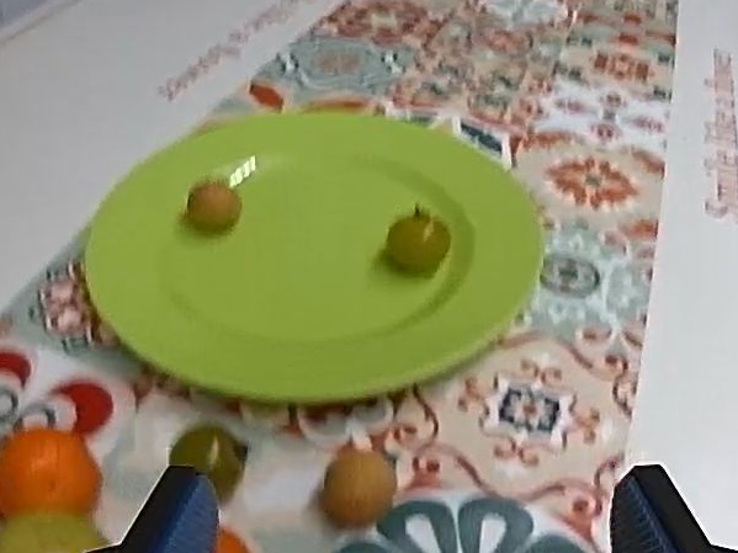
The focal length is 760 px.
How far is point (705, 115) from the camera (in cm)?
51.7
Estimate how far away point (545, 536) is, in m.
0.259
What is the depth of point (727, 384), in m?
0.318
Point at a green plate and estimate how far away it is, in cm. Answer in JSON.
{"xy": [290, 306], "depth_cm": 33.7}
